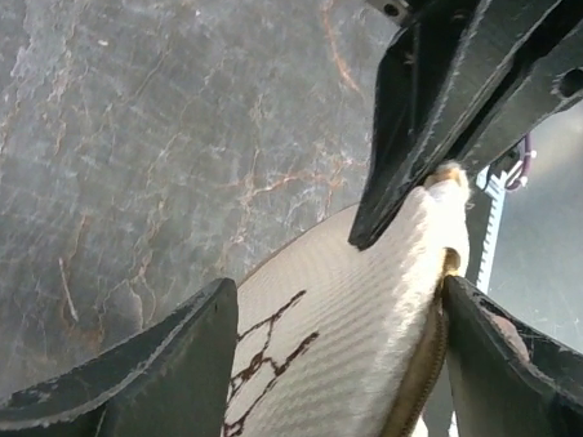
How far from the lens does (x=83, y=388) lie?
0.08 m

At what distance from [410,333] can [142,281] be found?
0.740ft

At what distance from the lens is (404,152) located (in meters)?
0.18

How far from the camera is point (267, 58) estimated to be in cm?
43.0

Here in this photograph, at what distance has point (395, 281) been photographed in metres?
0.14

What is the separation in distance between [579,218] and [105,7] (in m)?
0.54

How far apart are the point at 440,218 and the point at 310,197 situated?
266mm

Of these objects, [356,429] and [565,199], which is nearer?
[356,429]

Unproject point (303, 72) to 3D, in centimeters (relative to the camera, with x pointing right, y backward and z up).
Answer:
(1.1, -44.7, 11.7)

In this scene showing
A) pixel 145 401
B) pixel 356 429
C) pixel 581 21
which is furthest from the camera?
pixel 581 21

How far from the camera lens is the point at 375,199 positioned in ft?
0.59

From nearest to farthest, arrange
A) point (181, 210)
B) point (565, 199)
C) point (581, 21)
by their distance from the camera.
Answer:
point (581, 21) → point (181, 210) → point (565, 199)

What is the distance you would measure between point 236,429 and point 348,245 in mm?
68

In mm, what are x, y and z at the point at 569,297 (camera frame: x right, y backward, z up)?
(290, -556, -82)

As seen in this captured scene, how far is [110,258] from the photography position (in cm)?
31.6

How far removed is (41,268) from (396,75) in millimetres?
205

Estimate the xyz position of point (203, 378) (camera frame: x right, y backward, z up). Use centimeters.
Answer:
(-1.7, -11.2, -3.2)

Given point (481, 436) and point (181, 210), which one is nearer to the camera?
point (481, 436)

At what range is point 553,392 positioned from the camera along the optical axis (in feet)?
0.23

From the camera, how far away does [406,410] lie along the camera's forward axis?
0.12 meters

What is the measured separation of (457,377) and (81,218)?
0.809 ft

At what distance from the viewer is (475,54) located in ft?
0.51
